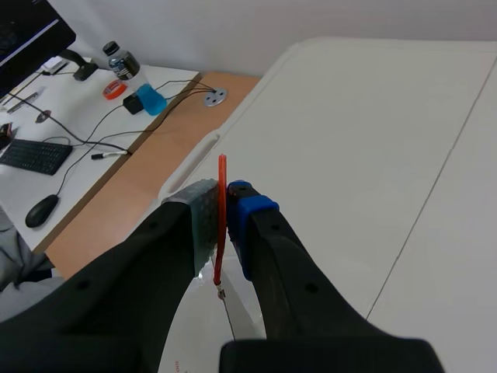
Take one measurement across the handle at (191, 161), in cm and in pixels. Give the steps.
Physical size ≈ 12.0 cm
Edge pixels: (160, 200), (216, 131)
Apparent size = √((216 - 160)² + (200 - 131)²) = 89 px
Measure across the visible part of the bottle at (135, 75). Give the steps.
Physical size ≈ 5.4 cm
Edge pixels: (127, 83), (142, 71)
Apparent size = √((142 - 127)² + (83 - 71)²) = 19 px
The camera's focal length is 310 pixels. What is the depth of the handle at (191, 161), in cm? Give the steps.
Depth = focal length × physical size / apparent size = 310 × 12.0 / 89 = 41.8 cm
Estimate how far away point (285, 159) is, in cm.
35.2
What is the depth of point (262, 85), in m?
0.44
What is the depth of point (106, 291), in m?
0.06
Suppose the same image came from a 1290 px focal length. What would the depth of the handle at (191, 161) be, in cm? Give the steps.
Depth = focal length × physical size / apparent size = 1290 × 12.0 / 89 = 173.9 cm
